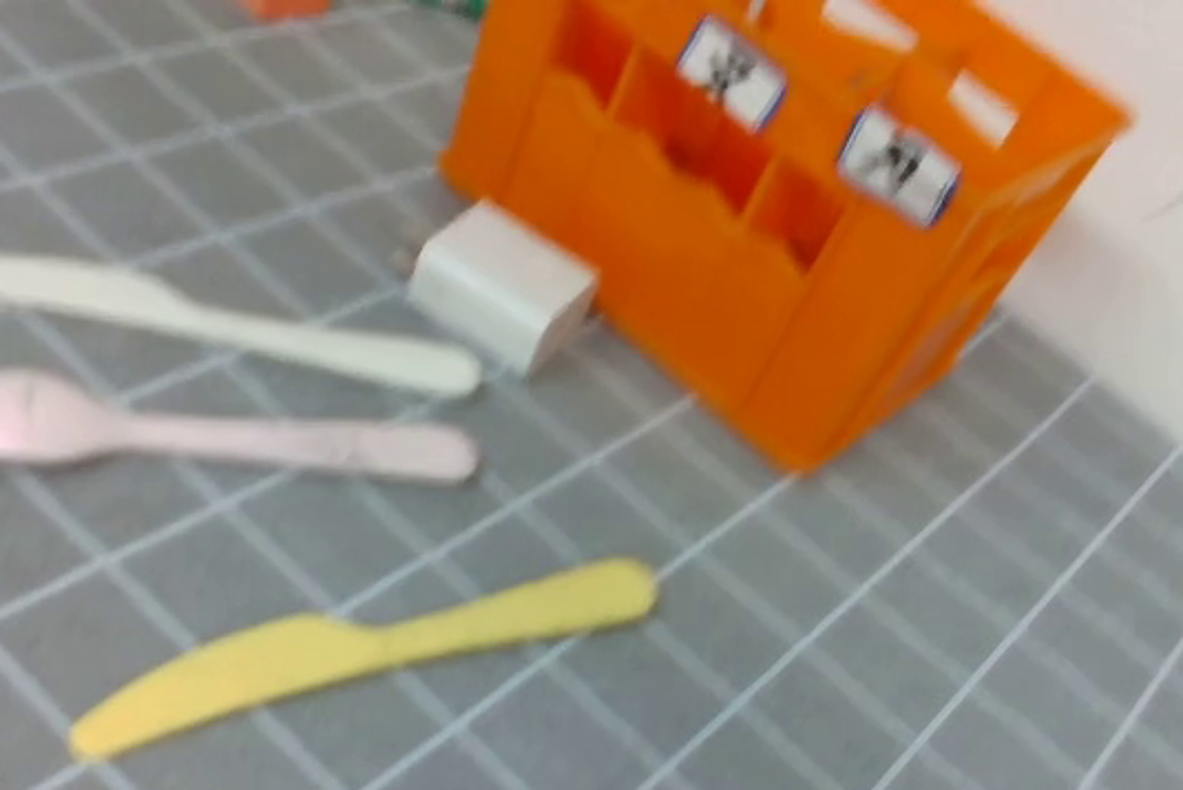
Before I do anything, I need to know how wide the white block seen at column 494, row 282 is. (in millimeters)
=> 61 millimeters
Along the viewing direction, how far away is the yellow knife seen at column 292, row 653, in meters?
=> 0.372 meters
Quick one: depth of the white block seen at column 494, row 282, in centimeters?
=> 47.0 centimeters
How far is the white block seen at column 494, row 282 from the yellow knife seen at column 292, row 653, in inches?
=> 6.5 inches
